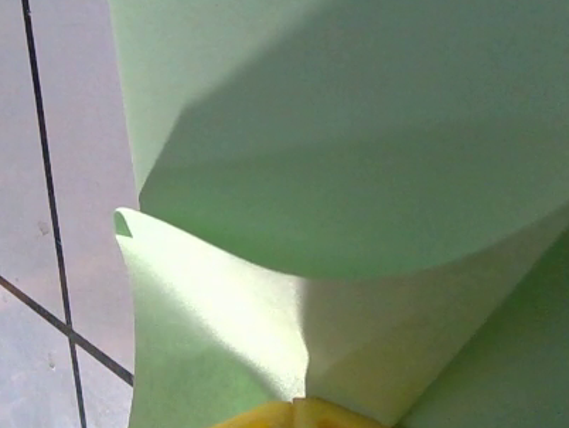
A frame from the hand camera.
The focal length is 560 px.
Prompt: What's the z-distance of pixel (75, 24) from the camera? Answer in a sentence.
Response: The distance from the camera to pixel (75, 24) comes out to 11.8 centimeters.

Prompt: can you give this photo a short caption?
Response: folded green sheet in sun and shadow

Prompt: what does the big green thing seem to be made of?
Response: paper, by the look of it

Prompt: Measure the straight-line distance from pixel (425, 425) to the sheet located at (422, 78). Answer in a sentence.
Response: The segment joining pixel (425, 425) and the sheet located at (422, 78) has a length of 4.6 centimeters.

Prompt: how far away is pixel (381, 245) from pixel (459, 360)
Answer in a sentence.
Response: The Euclidean distance from pixel (459, 360) to pixel (381, 245) measures 1.7 centimeters.

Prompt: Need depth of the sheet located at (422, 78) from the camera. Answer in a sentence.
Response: The camera is separated from the sheet located at (422, 78) by 6.5 centimeters.

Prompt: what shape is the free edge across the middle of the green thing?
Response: it's a smooth curve that dips down in the middle.

